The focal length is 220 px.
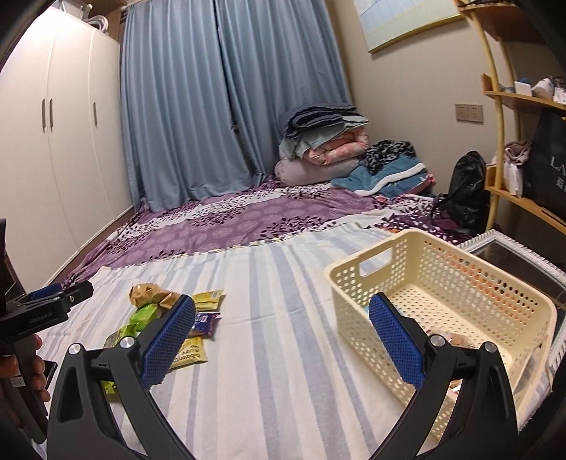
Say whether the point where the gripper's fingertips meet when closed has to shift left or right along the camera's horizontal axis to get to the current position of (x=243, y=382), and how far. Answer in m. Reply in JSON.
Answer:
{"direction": "left", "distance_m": 0.052}

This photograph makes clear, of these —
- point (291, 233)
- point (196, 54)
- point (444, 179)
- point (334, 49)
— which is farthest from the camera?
point (334, 49)

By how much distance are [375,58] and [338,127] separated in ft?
2.29

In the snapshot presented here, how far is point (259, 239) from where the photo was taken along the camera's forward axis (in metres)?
0.84

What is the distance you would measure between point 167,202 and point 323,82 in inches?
62.51

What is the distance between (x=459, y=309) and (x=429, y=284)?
73mm

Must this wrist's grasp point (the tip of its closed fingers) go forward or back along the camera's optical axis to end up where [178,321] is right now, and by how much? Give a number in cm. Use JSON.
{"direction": "back", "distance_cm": 4.1}

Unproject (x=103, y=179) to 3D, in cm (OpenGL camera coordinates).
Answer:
(-116.9, 34.9, -102.9)

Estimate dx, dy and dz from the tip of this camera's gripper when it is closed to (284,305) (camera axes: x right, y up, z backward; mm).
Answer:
(3, -89, -237)

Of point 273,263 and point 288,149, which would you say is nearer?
point 273,263

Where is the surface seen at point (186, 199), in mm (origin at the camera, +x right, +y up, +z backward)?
(-741, 261, -1559)

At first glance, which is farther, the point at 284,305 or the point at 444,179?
the point at 444,179

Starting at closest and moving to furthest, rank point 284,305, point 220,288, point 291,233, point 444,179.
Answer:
point 284,305 < point 220,288 < point 291,233 < point 444,179

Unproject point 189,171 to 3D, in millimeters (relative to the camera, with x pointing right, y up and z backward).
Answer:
(-693, 458, -1469)

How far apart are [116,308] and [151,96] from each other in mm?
1531

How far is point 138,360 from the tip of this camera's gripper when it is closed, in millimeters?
91

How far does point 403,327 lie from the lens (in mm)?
77

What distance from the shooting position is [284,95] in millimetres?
1517

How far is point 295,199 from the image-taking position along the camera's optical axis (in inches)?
48.06

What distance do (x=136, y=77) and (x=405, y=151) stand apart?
2.00 metres

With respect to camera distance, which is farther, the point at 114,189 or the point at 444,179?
the point at 114,189

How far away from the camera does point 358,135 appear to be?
1287 millimetres

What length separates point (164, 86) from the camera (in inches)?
46.00

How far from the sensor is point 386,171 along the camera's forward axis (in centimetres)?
111.3

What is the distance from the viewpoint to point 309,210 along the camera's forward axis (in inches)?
41.10

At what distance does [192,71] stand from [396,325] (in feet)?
5.83

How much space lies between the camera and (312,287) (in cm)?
39.6
